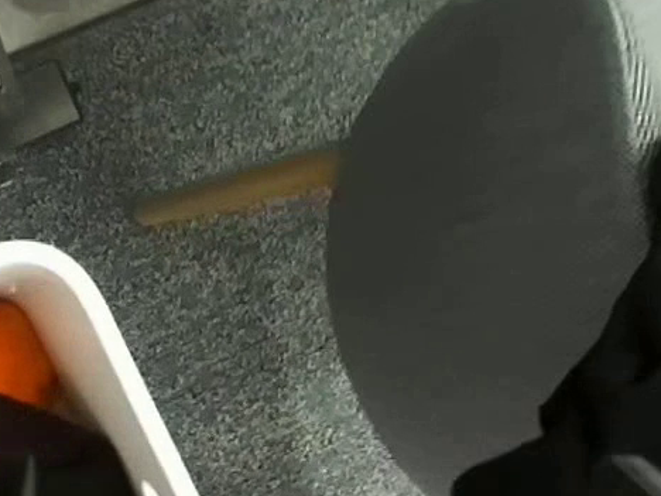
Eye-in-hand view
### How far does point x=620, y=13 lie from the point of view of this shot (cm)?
Approximately 45.8 cm

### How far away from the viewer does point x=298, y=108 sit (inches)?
Approximately 49.5 in

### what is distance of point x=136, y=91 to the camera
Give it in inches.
Approximately 46.4 in

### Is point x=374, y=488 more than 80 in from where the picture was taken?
No

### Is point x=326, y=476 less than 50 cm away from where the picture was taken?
No

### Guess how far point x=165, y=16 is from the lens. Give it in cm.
Approximately 119.8 cm

